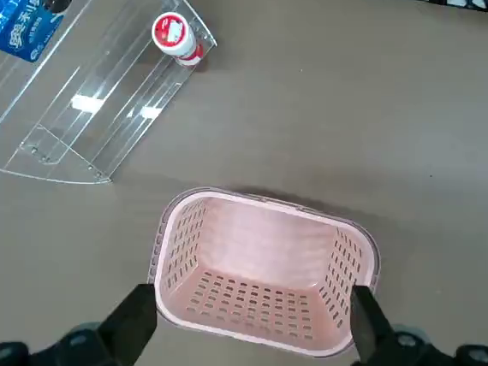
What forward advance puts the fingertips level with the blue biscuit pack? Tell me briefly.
0.208 m ahead.
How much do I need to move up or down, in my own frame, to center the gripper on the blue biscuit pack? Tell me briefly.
0.213 m up in the wrist view.
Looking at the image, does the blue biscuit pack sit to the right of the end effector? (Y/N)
N
